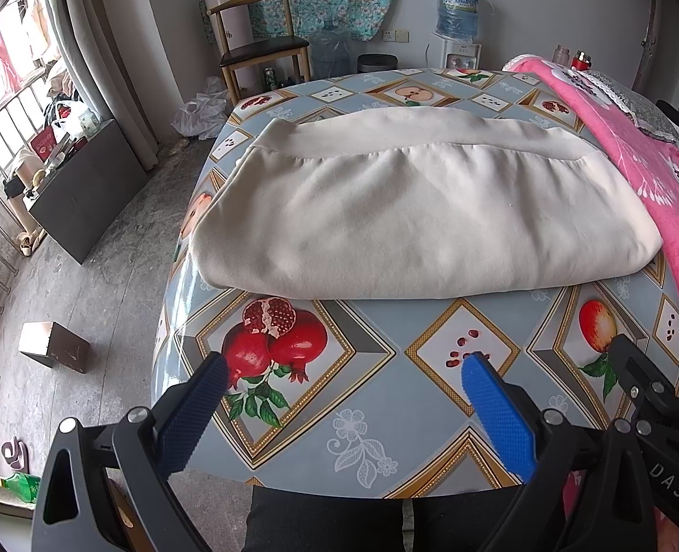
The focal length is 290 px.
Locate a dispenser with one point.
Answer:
(457, 17)

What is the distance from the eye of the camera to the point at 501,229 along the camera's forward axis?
0.651 feet

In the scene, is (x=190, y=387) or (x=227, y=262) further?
(x=227, y=262)

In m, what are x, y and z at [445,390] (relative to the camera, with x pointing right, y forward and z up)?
(0.072, 0.175, -0.078)

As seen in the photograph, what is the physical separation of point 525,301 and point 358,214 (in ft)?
0.523

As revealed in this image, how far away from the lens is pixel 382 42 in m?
1.360

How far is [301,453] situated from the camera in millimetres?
164

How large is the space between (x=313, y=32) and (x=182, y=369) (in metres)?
1.843

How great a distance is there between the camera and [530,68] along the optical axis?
49.5 centimetres

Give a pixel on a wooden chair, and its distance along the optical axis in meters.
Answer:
[262,45], 0.994 meters

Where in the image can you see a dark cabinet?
(84, 191)

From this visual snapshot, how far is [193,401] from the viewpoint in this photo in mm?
76

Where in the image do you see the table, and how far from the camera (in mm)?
(389, 406), 174 mm

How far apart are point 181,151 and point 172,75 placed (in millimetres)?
436

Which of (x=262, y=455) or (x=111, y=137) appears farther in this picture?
(x=111, y=137)

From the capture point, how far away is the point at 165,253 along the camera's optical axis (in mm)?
882

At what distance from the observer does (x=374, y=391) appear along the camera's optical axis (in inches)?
7.11

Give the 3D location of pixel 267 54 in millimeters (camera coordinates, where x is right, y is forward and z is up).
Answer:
(-309, 926, 937)

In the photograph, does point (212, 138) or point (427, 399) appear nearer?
point (427, 399)

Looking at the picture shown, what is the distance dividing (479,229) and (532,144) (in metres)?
0.197

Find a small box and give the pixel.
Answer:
(54, 345)

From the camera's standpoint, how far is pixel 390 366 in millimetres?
189

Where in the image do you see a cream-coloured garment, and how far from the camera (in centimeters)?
(417, 209), 23.2 centimeters
